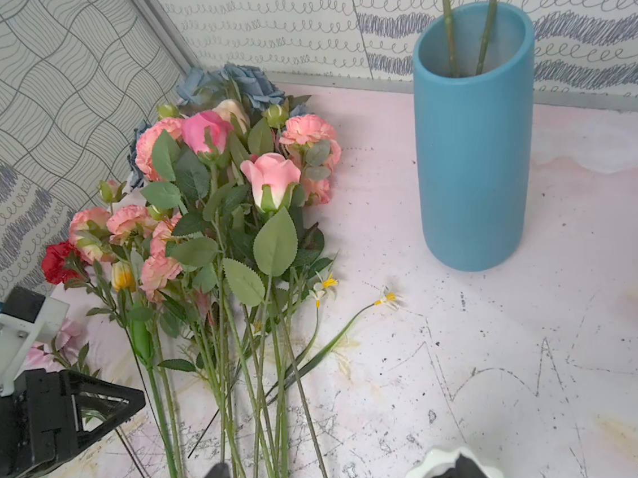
The physical width of the blue vase at [472, 113] comes out to 0.078 m.
The span of the blue vase at [472, 113] along its longest direction is 0.211 m.
From where the picture was taken, the red bloom at [54, 264] is about 0.538 m away.
